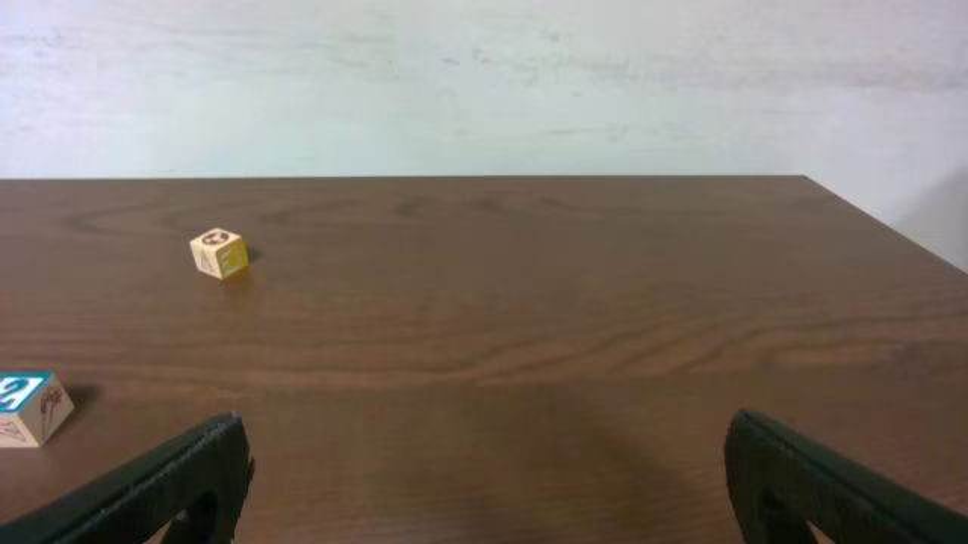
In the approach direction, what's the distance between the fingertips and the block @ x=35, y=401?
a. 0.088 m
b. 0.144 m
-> b
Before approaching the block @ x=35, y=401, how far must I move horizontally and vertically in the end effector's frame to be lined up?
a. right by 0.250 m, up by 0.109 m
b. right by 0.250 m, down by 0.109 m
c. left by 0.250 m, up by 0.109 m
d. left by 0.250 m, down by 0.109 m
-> d
